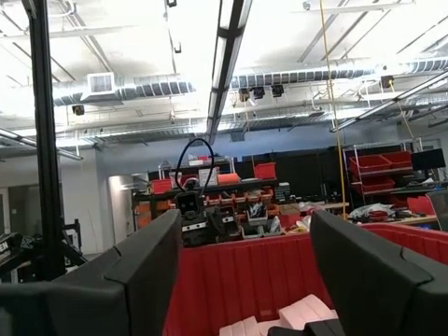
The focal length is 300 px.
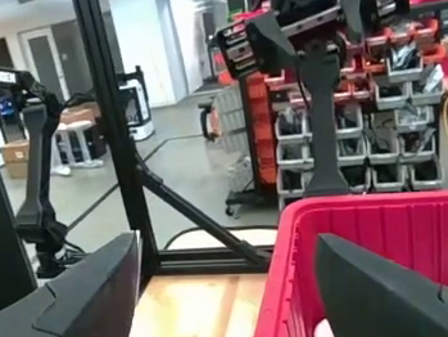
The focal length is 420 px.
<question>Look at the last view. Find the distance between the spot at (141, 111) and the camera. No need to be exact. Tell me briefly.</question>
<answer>Depth: 5.6 metres.</answer>
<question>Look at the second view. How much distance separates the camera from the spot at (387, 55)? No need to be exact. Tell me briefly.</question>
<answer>2.1 metres.</answer>
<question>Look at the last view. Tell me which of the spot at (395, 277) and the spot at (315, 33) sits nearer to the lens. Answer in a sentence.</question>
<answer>The spot at (395, 277) is nearer the lens.</answer>
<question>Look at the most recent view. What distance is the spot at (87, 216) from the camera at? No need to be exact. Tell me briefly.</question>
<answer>Somewhere near 3.5 metres.</answer>
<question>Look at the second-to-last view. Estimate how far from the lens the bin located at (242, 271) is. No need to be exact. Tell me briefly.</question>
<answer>Looks like 0.6 metres.</answer>
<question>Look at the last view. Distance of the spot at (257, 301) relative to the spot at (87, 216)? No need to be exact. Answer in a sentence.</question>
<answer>I get 3.0 metres.</answer>
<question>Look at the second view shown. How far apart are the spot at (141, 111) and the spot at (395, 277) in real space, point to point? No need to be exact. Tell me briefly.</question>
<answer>About 5.7 metres apart.</answer>
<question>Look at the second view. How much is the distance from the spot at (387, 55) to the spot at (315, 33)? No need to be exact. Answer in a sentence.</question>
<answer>That's roughly 1.9 metres.</answer>
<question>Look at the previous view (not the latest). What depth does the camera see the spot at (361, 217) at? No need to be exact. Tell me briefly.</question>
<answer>Somewhere near 2.6 metres.</answer>
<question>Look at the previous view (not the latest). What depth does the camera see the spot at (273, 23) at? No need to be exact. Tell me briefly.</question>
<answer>About 3.4 metres.</answer>
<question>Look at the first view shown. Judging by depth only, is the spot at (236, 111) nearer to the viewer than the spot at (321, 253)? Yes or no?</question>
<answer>No</answer>
